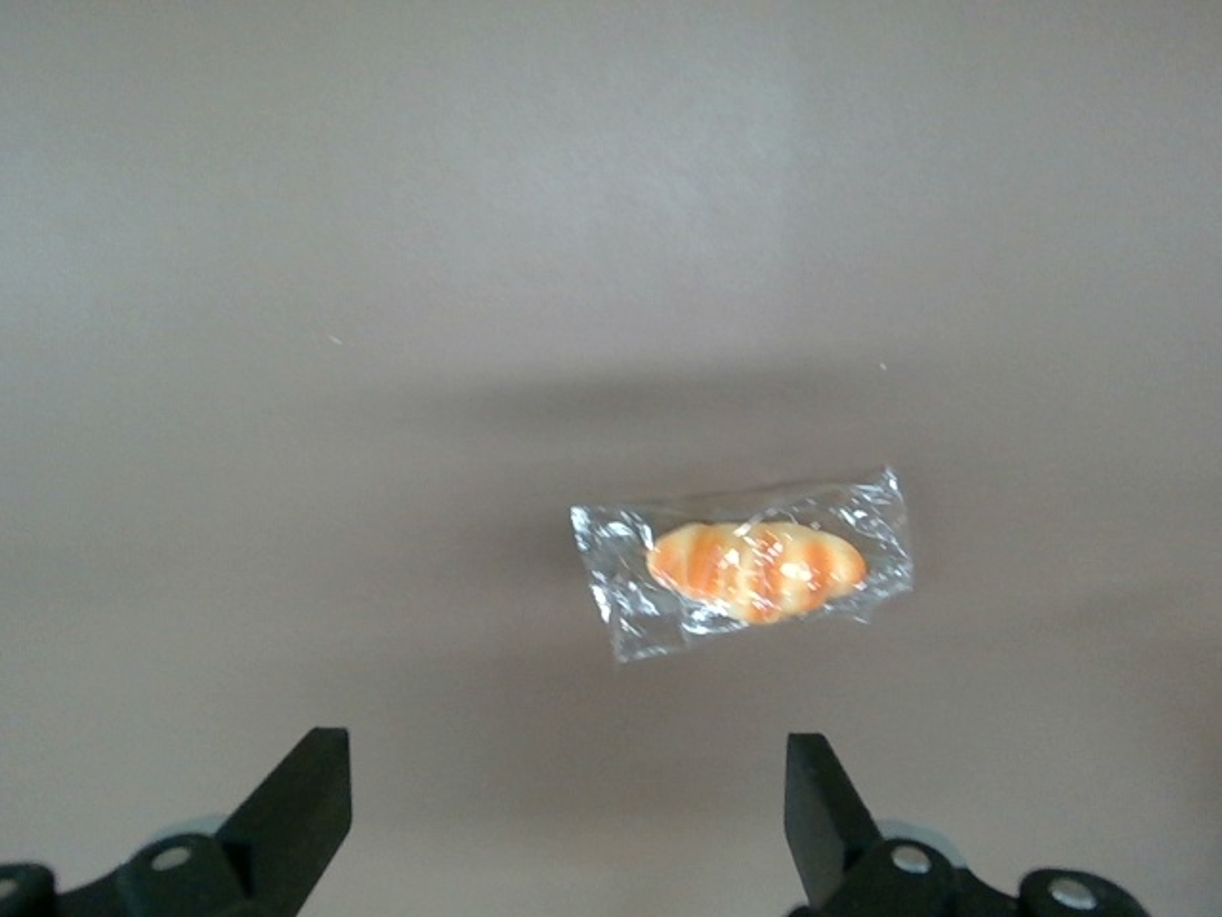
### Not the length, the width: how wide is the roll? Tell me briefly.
I'd say 6.2 centimeters.

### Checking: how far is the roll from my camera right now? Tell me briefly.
Depth: 43.9 centimeters.

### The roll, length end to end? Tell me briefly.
Roughly 13.0 centimeters at its longest.

